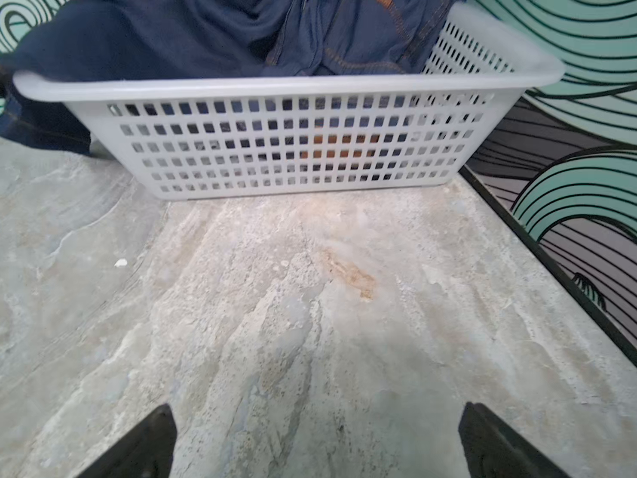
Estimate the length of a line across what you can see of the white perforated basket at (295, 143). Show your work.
Actual span ≈ 30.5 cm
Edges: (106, 148), (562, 77)
Apparent span = sqrt((562 - 106)^2 + (148 - 77)^2) = 461 px
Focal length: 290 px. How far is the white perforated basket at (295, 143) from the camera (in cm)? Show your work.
Depth = focal length * actual span / apparent span = 290 * 30.5 / 461 = 19.2 cm
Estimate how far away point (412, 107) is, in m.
0.194
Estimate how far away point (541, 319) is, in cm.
19.6
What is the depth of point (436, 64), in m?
0.321
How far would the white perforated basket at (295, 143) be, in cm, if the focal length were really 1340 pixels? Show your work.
Depth = focal length * actual span / apparent span = 1340 * 30.5 / 461 = 88.7 cm
